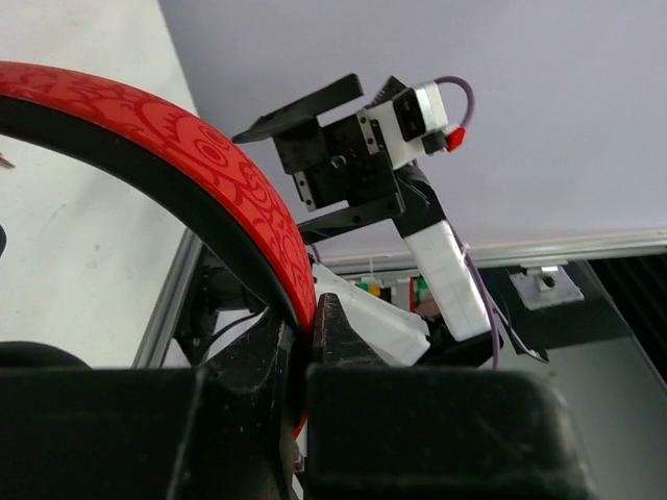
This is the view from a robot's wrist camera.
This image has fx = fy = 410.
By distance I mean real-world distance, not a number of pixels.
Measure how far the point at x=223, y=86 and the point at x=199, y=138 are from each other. 62 cm
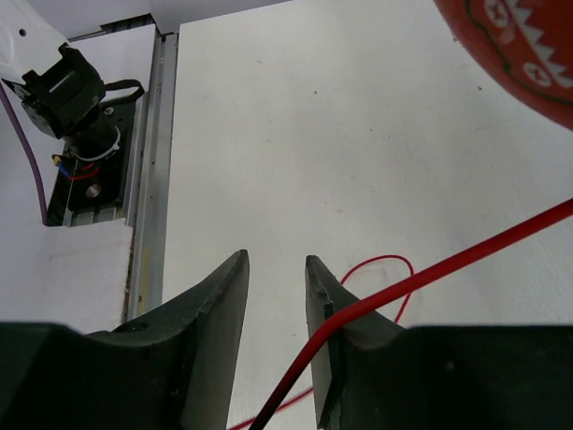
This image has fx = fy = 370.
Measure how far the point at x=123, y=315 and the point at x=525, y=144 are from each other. 49 cm
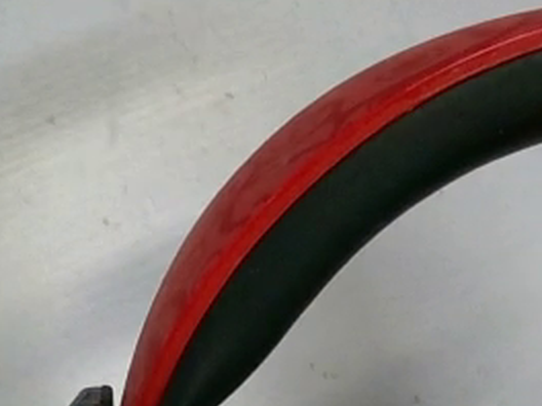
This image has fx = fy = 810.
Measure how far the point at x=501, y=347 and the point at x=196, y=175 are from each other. 13 cm
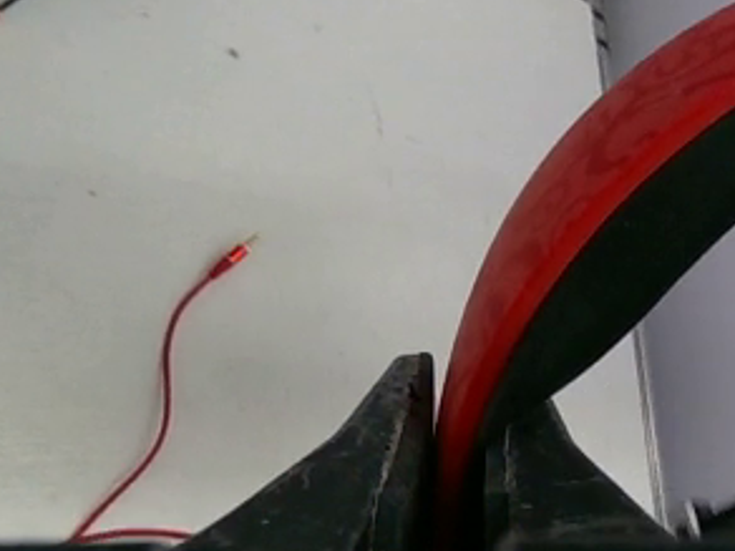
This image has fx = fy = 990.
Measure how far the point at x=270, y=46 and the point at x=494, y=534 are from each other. 54 cm
